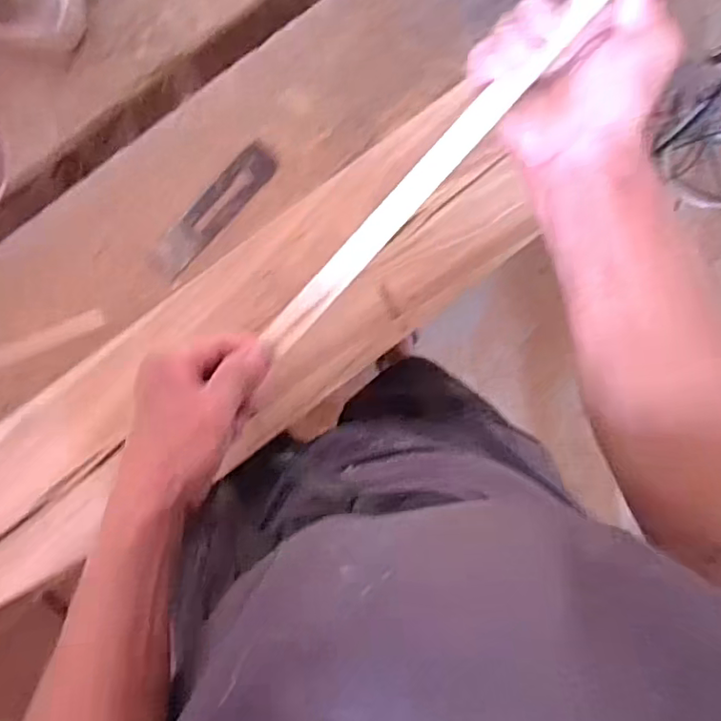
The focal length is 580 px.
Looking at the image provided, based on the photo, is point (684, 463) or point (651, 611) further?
point (684, 463)

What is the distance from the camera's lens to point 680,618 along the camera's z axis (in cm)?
24.3

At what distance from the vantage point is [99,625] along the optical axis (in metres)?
0.309

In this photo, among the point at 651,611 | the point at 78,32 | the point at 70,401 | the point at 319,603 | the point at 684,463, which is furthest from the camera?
the point at 78,32

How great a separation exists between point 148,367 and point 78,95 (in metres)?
0.385

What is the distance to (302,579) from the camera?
0.296 meters

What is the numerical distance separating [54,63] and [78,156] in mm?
92

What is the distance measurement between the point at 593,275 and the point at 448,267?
17.8 cm

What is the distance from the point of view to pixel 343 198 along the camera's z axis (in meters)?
0.485

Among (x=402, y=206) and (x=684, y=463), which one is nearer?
(x=684, y=463)

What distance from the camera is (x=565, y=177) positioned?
1.204ft

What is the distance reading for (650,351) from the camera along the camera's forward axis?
34.3 cm

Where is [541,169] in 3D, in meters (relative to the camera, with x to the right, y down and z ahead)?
(0.108, -0.120, 0.375)

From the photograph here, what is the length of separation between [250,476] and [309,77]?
16.69 inches

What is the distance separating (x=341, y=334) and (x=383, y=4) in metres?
0.386

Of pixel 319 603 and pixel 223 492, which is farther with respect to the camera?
pixel 223 492

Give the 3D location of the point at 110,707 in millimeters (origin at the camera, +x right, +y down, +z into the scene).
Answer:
(-137, 187, 308)

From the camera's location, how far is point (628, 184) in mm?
353

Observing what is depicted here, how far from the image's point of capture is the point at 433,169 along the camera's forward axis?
0.375 meters

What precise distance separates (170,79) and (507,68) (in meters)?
0.393

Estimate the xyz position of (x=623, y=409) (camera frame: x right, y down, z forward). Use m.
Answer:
(0.145, 0.026, 0.356)

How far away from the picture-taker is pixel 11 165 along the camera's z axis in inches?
21.67

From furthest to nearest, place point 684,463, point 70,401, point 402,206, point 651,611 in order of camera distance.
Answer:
point 70,401 → point 402,206 → point 684,463 → point 651,611
